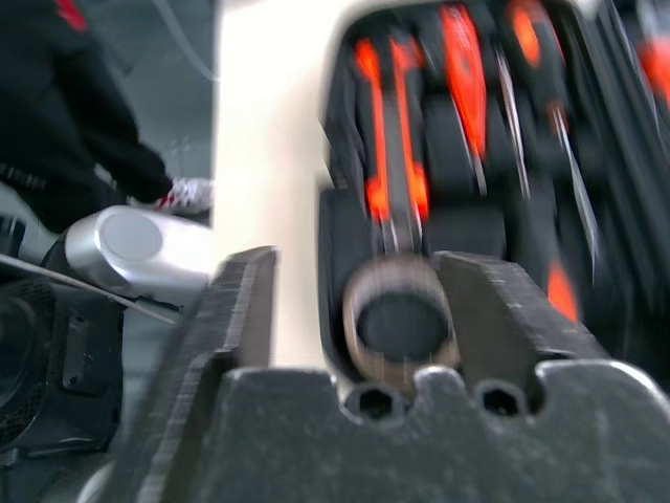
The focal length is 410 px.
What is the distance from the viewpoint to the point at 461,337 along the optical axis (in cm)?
10.5

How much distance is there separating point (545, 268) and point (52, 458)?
1.294ft

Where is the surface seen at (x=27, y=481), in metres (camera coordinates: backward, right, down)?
(-0.319, -0.237, 0.183)

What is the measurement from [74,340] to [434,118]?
0.361 meters

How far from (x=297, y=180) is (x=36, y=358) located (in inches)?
10.91

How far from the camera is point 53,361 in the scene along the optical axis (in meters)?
0.346

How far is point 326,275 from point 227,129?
135 mm

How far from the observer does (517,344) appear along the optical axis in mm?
73

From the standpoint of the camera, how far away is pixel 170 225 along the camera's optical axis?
1.555 feet

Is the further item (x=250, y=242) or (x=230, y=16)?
(x=230, y=16)

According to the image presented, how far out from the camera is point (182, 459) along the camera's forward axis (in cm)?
6.1

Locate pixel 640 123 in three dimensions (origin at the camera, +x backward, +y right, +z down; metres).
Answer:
(-0.183, 0.138, -0.055)

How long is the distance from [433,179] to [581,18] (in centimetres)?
11.9

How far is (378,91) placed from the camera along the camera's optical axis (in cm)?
23.0

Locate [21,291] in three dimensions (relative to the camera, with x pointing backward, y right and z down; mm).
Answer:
(-368, -278, 40)

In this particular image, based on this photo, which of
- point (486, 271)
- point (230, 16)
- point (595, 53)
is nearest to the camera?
point (486, 271)

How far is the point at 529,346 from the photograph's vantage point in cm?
7.0

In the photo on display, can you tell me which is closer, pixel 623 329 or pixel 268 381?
pixel 268 381

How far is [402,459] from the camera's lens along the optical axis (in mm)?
48

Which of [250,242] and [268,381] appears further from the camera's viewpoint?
[250,242]

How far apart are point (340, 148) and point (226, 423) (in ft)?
0.572

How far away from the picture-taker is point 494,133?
20.7 cm

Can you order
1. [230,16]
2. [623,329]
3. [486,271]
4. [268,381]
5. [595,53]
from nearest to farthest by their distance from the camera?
[268,381]
[486,271]
[623,329]
[595,53]
[230,16]
